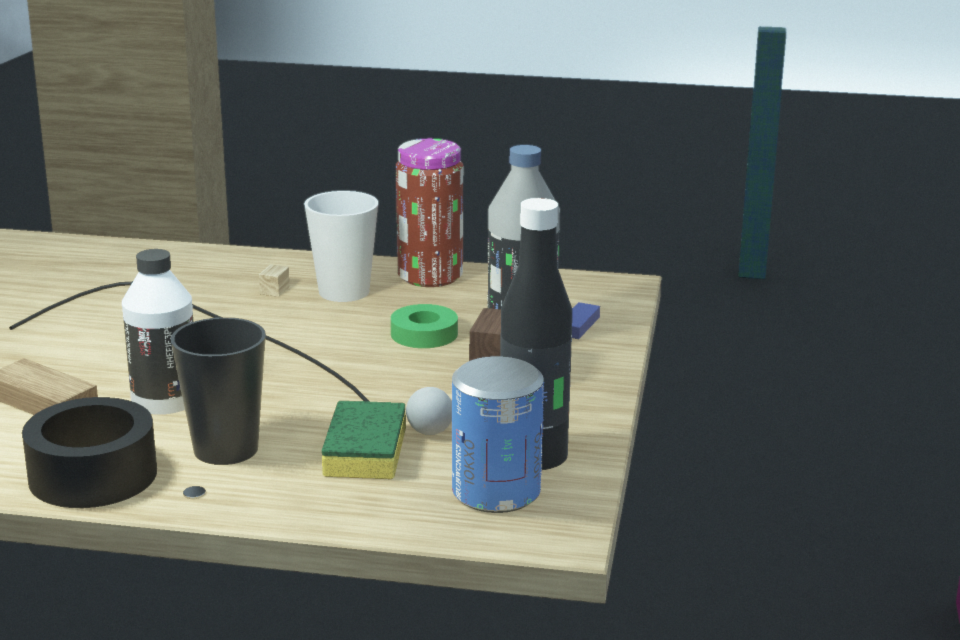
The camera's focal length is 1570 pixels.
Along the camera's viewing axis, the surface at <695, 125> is 5.39 metres out.
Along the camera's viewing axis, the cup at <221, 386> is 1.31 metres out.
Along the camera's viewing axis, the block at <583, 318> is 1.61 metres out.
